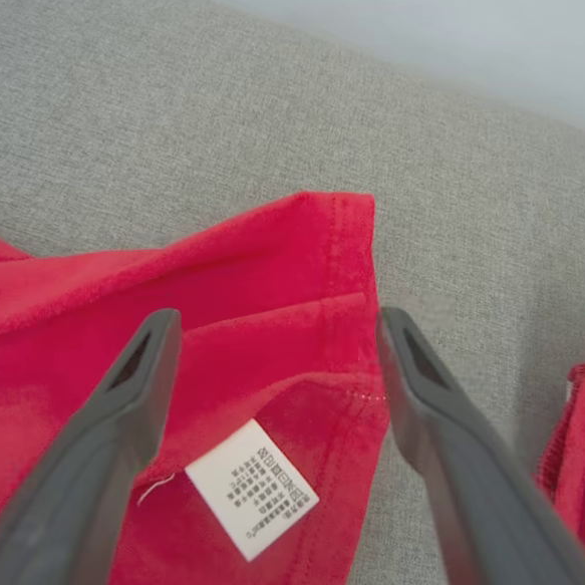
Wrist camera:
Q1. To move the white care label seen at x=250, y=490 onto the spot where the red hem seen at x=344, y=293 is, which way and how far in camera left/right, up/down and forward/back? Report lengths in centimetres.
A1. 3.1 right; 5.2 up; 5.1 forward

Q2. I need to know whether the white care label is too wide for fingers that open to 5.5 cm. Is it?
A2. No.

